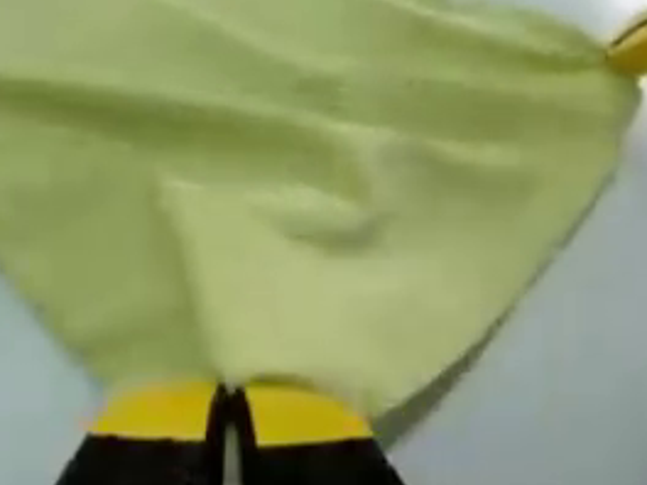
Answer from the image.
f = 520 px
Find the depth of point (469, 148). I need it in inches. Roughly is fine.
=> Approximately 10 in.
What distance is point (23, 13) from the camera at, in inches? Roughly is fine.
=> 9 in.
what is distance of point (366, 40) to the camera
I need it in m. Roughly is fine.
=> I'd estimate 0.28 m.
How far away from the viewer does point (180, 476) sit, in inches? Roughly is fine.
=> About 3 in from the camera.
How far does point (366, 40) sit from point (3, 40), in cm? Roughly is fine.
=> ~20 cm
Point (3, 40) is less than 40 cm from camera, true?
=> yes
